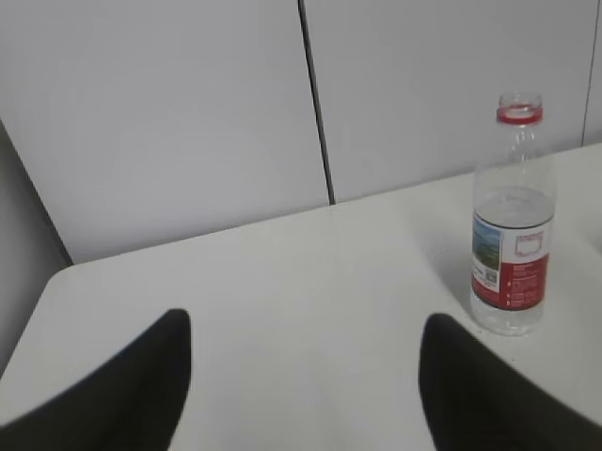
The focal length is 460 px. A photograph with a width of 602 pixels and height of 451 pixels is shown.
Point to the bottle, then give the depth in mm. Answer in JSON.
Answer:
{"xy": [510, 220], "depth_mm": 358}

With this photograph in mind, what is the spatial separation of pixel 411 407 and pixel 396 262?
0.635 feet

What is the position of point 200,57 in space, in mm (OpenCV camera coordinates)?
(-121, -183, 561)

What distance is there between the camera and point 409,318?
45.4 centimetres

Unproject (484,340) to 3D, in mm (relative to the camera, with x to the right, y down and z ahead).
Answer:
(164, 117, 416)

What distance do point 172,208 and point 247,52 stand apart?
23.9cm

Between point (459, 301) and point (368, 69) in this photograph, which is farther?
point (368, 69)

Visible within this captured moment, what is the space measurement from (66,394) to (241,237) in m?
0.559

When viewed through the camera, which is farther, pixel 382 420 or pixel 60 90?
pixel 60 90

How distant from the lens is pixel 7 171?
2.035 feet

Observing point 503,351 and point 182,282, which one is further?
point 182,282

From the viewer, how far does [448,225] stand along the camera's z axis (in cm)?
58.3

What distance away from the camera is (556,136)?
2.289 ft

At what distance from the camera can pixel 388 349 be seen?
42.4 centimetres

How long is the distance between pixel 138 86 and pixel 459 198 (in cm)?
44.1

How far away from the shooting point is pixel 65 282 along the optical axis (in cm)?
61.0

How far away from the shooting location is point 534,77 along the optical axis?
64.4 centimetres

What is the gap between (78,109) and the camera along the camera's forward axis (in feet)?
1.865
